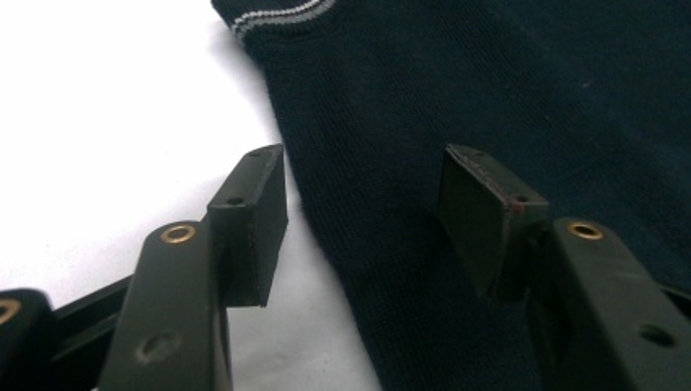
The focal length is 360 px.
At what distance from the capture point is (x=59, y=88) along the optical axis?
130 mm

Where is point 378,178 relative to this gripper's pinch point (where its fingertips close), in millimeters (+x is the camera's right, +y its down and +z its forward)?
(6, -1, 11)

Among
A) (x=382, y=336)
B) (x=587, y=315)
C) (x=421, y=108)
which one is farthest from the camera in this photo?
(x=421, y=108)

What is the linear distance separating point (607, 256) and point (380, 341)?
2.32 inches

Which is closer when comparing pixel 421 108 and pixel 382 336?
pixel 382 336

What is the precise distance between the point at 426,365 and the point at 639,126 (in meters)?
0.141

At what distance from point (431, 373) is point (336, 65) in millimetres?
115

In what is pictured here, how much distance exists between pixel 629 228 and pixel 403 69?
4.10 inches

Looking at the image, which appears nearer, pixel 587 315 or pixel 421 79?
pixel 587 315

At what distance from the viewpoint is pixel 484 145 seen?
0.452 feet

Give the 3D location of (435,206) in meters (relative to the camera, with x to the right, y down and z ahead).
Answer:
(0.030, 0.003, 0.118)

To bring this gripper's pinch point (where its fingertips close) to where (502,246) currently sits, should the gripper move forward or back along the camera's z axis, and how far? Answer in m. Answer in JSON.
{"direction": "back", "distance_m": 0.029}

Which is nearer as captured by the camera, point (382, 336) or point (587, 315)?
point (587, 315)

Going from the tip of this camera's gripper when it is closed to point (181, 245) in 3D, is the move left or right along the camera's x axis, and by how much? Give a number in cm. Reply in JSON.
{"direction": "left", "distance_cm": 3.7}

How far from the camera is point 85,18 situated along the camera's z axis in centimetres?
14.3

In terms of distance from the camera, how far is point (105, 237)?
0.360 feet

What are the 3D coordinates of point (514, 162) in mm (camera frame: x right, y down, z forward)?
(65, -13, 136)

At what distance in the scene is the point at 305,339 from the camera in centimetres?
11.0

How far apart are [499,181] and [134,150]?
0.119 meters

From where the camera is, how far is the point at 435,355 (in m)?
0.098

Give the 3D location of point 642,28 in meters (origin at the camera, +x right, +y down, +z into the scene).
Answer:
(0.153, -0.086, 0.181)

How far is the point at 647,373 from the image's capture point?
46mm

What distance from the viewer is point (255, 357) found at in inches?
4.14

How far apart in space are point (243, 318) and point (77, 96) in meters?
0.103

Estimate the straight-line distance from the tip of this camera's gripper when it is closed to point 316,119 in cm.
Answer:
3.6

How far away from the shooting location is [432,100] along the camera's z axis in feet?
0.471

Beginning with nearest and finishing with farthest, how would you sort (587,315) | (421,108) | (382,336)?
1. (587,315)
2. (382,336)
3. (421,108)
